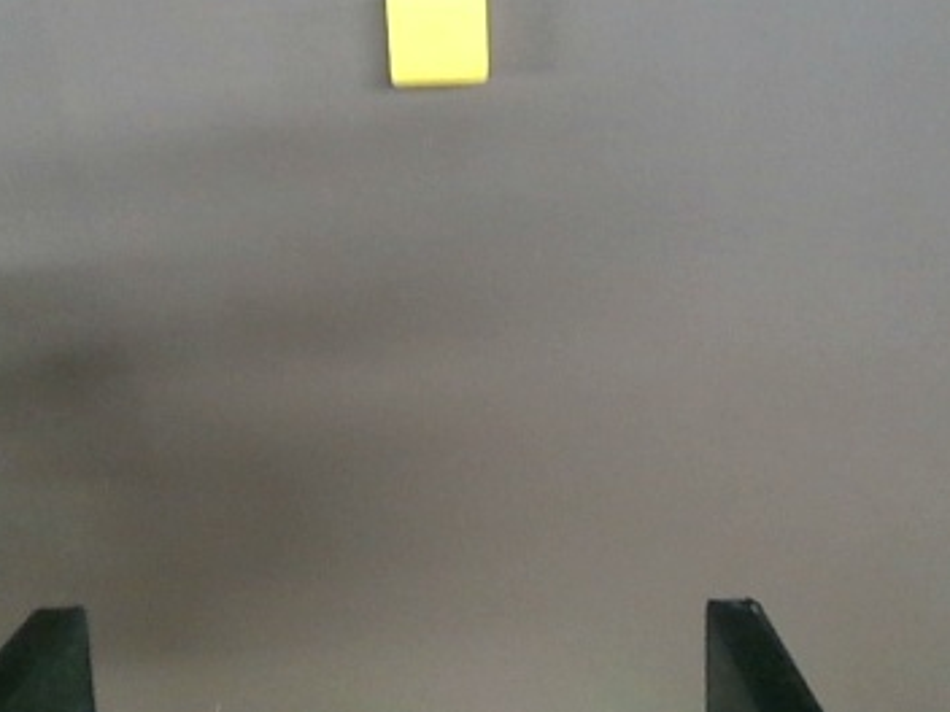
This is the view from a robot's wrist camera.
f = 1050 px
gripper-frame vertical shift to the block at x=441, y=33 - 12 cm up
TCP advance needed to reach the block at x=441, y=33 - 37 cm
